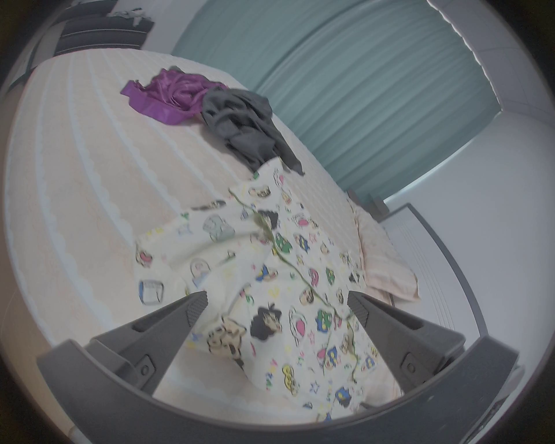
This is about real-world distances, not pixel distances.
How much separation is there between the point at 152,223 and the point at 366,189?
72.29 inches

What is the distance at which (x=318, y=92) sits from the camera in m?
1.092

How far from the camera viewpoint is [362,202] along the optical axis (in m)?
1.604

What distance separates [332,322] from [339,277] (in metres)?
0.139

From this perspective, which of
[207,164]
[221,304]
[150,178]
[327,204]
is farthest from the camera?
[327,204]

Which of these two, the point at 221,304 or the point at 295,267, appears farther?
the point at 295,267

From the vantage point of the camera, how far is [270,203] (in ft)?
0.962

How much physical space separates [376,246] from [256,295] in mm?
714

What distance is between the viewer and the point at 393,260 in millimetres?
656

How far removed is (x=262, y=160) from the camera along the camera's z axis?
13.65 inches

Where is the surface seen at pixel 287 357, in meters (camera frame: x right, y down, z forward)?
(0.017, 0.199, 0.172)

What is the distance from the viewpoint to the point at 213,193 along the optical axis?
9.73 inches

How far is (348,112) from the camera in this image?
3.641 feet

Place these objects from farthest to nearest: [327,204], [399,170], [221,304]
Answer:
1. [399,170]
2. [327,204]
3. [221,304]

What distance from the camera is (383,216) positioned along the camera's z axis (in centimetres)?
125.4

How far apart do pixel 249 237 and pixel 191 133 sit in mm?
273

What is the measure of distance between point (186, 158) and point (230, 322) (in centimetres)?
27.6

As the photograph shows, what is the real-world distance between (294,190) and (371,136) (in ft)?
4.245

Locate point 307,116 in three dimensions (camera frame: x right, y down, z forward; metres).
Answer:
(0.299, -1.019, 1.240)

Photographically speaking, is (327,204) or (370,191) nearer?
(327,204)

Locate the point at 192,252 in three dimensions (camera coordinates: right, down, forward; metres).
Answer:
(-0.102, 0.037, 0.164)

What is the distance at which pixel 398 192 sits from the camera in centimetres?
137.5

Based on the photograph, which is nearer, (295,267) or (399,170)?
(295,267)
